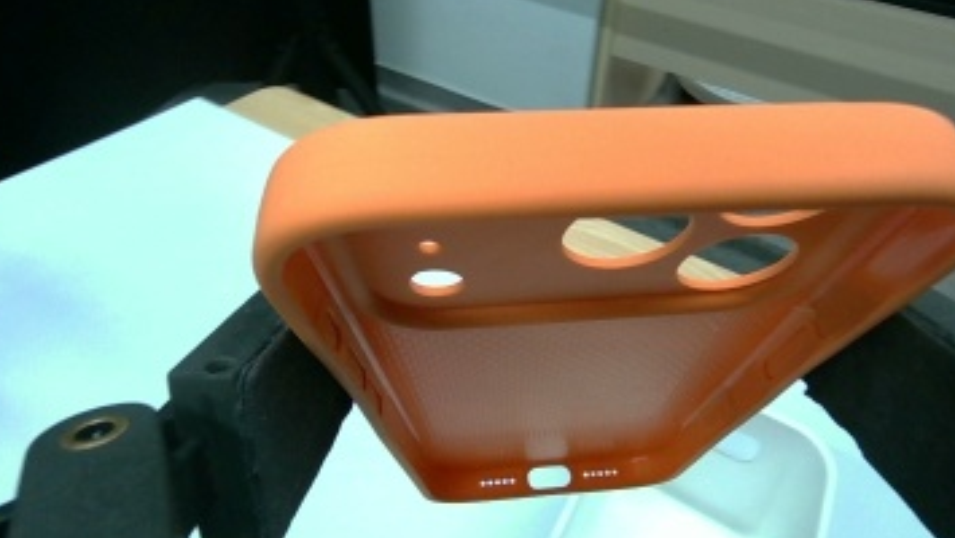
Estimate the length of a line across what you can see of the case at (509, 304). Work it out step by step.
Actual size ~ 7.0 cm
Opposite edges: (279, 312), (922, 292)
Apparent size = sqrt((922 - 279)**2 + (312 - 292)**2) = 643 px
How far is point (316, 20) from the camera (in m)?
1.538
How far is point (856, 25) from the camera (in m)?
1.176
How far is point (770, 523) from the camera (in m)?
0.299
